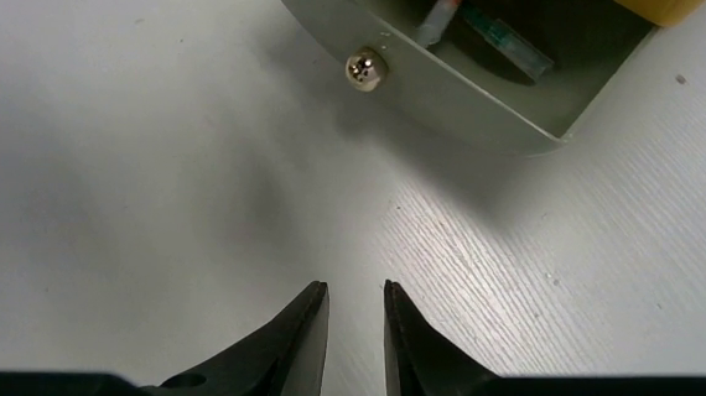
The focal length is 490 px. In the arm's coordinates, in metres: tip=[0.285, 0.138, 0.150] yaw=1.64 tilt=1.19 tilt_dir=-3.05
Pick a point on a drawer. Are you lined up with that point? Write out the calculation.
Drawer: pixel (354, 6)
Where the gripper would land if lowered vertically: (379, 337)
Gap right in the picture ≈ -0.007 m
Gap up in the picture ≈ 0.147 m
Picture right, in the arm's axes = (cos(yaw), sin(yaw)) = (cos(1.64), sin(1.64)) = (-0.069, 0.998)
Picture up, in the arm's axes = (-sin(yaw), cos(yaw)) = (-0.998, -0.069)
Move = gap right * picture right + gap up * picture up = -0.007 * (-0.069, 0.998) + 0.147 * (-0.998, -0.069) = (-0.146, -0.017) m
Goal = tip + move = (0.285, 0.138) + (-0.146, -0.017) = (0.139, 0.121) m
Length of the move = sqrt((-0.146)^2 + (-0.017)^2) = 0.147 m
Lined up (within 0.02 m)? 0.147 >= 0.02, so no
